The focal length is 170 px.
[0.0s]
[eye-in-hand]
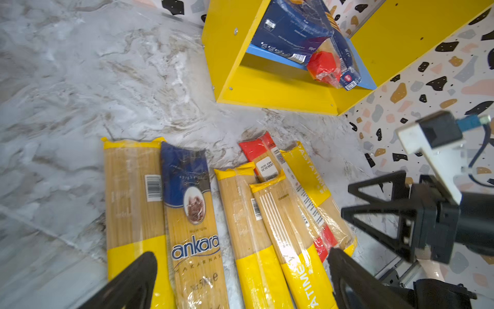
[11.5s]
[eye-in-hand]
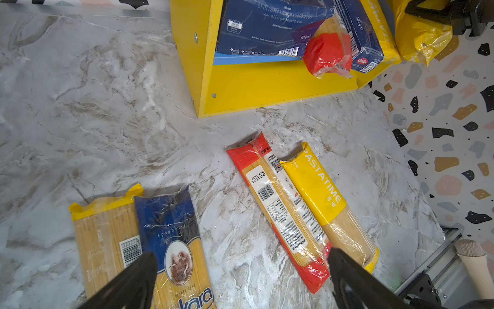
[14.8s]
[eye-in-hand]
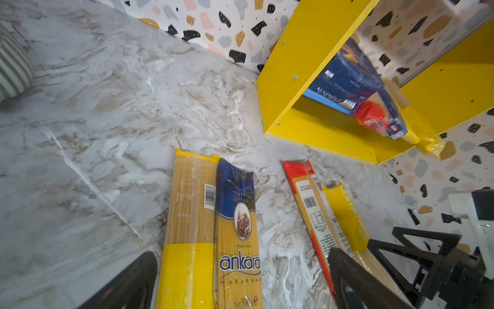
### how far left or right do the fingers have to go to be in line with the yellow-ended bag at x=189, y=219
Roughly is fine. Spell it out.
seventy-six millimetres left

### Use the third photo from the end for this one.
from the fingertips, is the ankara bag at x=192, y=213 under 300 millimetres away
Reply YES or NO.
YES

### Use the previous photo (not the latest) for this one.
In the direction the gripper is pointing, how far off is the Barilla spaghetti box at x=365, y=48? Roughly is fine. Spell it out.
two hundred fifty millimetres

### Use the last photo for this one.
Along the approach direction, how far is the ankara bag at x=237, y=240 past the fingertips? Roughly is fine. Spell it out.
one hundred twenty-seven millimetres

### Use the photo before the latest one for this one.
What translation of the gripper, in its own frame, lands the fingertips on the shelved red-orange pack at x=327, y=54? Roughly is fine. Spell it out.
one hundred twenty-three millimetres right; one hundred six millimetres up; two hundred twenty-four millimetres forward

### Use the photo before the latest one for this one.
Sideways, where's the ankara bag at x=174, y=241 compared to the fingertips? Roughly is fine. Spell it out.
one hundred millimetres left

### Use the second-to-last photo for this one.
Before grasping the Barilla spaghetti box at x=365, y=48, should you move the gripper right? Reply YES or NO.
YES

